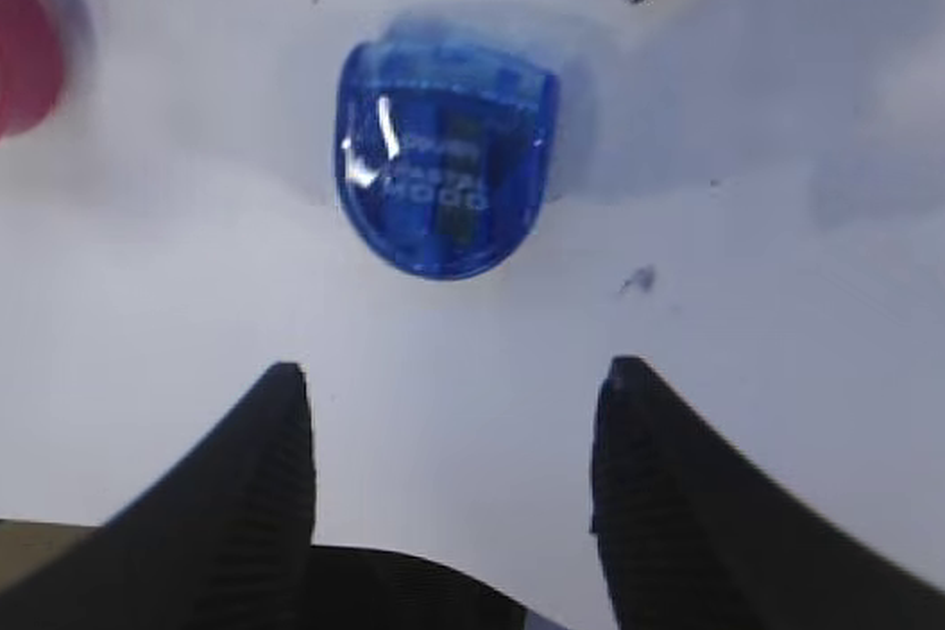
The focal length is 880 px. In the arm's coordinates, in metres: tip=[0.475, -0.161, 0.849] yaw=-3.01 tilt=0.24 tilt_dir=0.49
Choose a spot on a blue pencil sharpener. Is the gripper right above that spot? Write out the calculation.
Blue pencil sharpener: pixel (446, 126)
Spot straight below the gripper: (486, 259)
Offset right in the image ≈ -0.008 m
Offset up in the image ≈ 0.022 m
Image right, in the arm's axes = (cos(yaw), sin(yaw)) = (cos(-3.01), sin(-3.01)) = (-0.991, -0.131)
Image up, in the arm's axes = (-sin(yaw), cos(yaw)) = (0.131, -0.991)
Move = offset right × image right + offset up × image up = -0.008 × (-0.991, -0.131) + 0.022 × (0.131, -0.991) = (0.011, -0.021) m
Goal = tip + move = (0.475, -0.161) + (0.011, -0.021) = (0.486, -0.182) m
Length of the move = √(0.011² + (-0.021)²) = 0.024 m
Lined up (within 0.02 m)? 0.024 ≥ 0.02, so no
